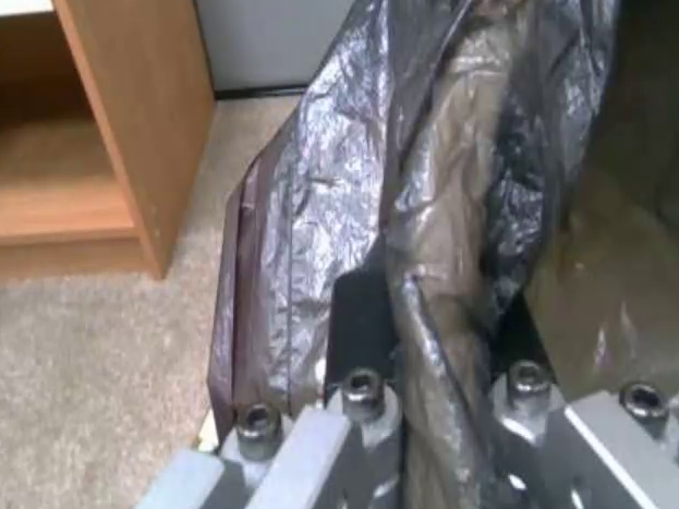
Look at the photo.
3D dist pixel (x=146, y=431) to pixel (x=148, y=304): 14.4 cm
pixel (x=17, y=499) distance from lens: 56.3 cm
pixel (x=148, y=304)/pixel (x=118, y=435) closer to camera: pixel (x=118, y=435)
pixel (x=134, y=138) observed depth: 65.5 cm
camera-to-pixel (x=204, y=280) distance: 71.8 cm
depth reading for pixel (x=218, y=149): 86.8 cm
